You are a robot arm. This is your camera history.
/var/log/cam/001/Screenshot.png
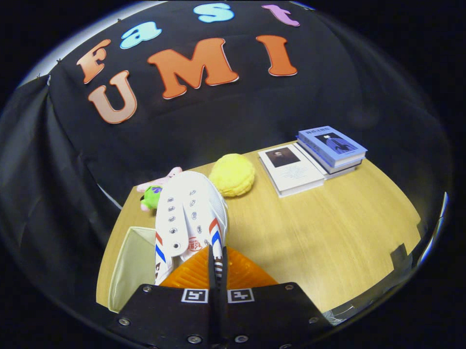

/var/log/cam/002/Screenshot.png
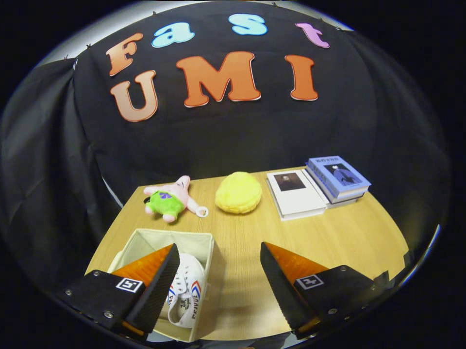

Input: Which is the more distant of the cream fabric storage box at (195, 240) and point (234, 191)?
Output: Point (234, 191)
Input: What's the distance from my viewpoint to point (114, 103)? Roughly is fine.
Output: Approximately 59 centimetres
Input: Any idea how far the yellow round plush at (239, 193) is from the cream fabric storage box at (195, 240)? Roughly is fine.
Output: Approximately 24 centimetres
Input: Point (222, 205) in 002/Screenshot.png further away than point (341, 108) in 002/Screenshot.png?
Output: No
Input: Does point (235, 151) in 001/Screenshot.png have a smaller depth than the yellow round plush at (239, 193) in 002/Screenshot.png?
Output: No
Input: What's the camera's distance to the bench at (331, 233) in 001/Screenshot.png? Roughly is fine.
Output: Approximately 33 centimetres
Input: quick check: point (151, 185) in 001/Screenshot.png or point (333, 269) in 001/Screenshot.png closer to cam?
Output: Point (333, 269) in 001/Screenshot.png
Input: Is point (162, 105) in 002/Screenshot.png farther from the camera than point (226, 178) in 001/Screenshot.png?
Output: Yes
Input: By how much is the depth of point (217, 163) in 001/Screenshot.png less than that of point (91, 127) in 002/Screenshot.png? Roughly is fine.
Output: 11 centimetres
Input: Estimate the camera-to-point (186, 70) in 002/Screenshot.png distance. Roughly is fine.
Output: Approximately 56 centimetres
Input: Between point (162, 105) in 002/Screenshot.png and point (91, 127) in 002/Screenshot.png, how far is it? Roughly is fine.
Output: Approximately 52 centimetres
